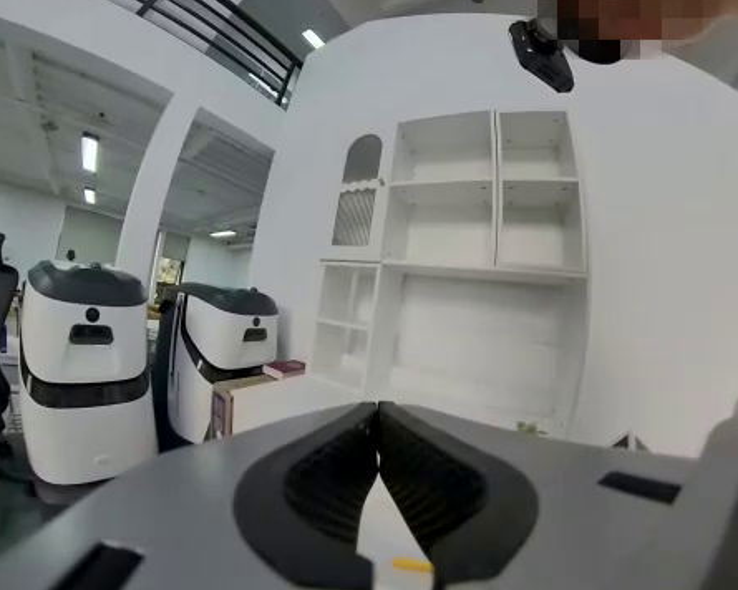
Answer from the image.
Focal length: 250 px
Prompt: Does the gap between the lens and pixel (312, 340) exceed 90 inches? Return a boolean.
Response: false

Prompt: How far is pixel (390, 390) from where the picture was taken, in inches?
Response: 40.1 inches

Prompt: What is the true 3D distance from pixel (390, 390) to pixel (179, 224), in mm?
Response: 6650 millimeters

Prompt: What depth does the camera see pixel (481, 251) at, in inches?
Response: 38.6 inches

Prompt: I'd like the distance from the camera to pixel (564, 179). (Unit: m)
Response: 0.642 meters

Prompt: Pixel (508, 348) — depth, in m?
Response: 0.928 meters

